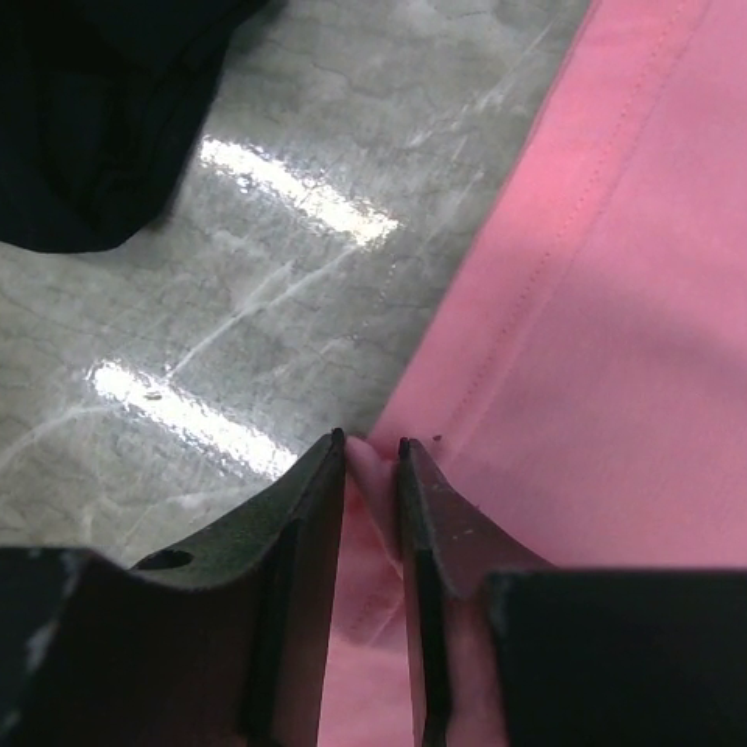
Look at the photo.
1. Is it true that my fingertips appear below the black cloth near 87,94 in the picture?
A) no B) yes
B)
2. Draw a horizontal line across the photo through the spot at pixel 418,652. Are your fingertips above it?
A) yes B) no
A)
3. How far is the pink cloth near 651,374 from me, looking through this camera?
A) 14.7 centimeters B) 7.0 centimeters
A)
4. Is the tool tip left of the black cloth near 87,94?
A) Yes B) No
B)
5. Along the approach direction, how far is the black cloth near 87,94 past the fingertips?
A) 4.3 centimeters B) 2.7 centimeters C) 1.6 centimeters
A)
